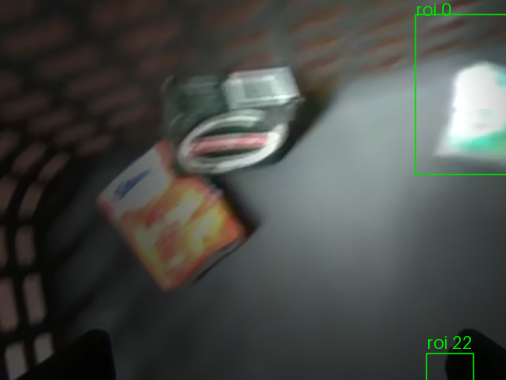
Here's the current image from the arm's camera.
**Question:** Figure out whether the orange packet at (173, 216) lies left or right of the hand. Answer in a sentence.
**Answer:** I'm going with left.

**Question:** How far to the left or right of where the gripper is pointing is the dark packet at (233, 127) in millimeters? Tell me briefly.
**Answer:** Approximately 23 mm left.

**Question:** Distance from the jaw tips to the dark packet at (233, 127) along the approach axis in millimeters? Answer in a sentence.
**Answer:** The dark packet at (233, 127) is 177 mm ahead.

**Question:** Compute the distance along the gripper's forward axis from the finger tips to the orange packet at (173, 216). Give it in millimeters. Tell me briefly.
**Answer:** The orange packet at (173, 216): 171 mm.

